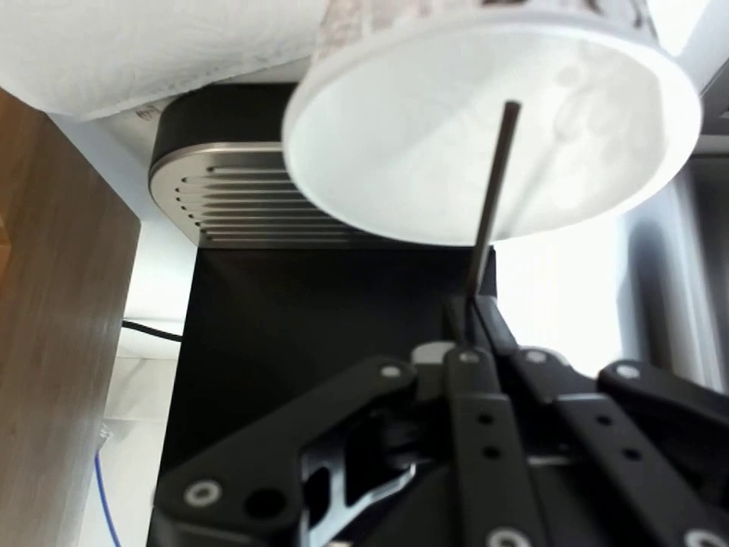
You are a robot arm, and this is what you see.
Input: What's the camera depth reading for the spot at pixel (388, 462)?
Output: Maybe 123 millimeters.
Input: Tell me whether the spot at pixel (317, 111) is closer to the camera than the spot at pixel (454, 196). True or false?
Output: true
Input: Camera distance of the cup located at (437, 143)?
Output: Somewhere near 171 millimeters.
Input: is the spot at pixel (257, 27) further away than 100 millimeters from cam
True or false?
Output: true
